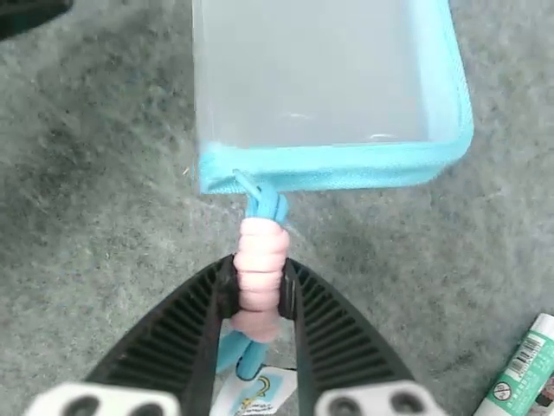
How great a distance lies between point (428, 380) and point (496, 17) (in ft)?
0.71

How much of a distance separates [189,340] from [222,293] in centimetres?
2.2

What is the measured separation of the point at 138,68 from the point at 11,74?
0.207 ft

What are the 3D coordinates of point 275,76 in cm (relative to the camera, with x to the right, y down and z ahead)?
(-0.5, -7.3, 21.6)

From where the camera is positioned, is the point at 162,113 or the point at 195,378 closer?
the point at 195,378

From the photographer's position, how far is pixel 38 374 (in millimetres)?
196

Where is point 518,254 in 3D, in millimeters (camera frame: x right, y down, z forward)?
(140, 27, 234)

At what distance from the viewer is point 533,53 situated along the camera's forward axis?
0.778 ft

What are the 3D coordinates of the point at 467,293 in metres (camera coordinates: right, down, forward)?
(0.107, 0.050, 0.229)

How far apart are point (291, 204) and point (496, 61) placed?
0.15 m

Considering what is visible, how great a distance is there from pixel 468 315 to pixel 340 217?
0.313 feet

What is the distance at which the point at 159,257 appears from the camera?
20.5 centimetres

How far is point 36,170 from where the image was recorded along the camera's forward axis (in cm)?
19.9

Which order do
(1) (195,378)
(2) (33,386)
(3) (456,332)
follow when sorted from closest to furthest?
(1) (195,378)
(2) (33,386)
(3) (456,332)

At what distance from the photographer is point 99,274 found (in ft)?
0.66

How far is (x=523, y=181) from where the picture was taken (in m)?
0.23

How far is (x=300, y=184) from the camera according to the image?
0.18 metres

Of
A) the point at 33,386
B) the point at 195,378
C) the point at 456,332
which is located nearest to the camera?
the point at 195,378

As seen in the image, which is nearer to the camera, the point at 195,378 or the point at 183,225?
the point at 195,378

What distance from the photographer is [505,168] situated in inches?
9.18

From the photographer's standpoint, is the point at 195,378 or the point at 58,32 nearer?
the point at 195,378

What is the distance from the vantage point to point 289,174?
0.548 ft

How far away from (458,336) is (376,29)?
0.601 ft
